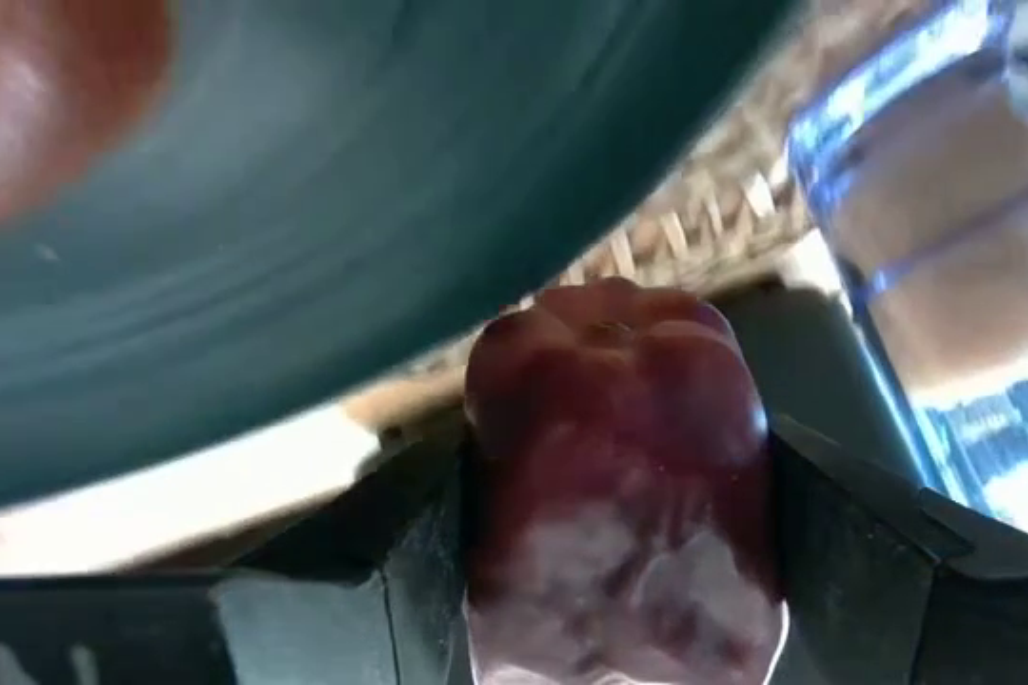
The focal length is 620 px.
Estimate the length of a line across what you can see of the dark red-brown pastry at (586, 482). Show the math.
Physical size: about 3.9 cm
Edge pixels: (485, 484), (767, 480)
Size in the image = sqrt((767 - 485)^2 + (484 - 480)^2) = 282 px
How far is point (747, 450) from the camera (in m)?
0.083
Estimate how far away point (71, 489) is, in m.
0.102
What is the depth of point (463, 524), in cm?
8.8
